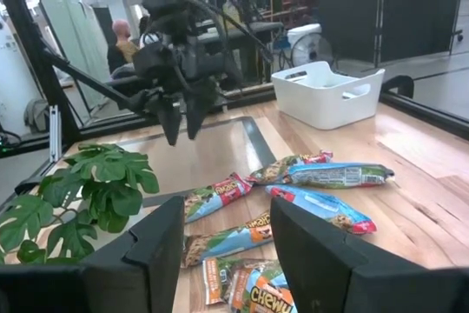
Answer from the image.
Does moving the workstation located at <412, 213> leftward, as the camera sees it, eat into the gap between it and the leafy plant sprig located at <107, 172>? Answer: yes
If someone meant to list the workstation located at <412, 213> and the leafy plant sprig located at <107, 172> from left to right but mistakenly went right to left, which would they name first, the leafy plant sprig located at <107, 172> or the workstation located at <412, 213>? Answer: the workstation
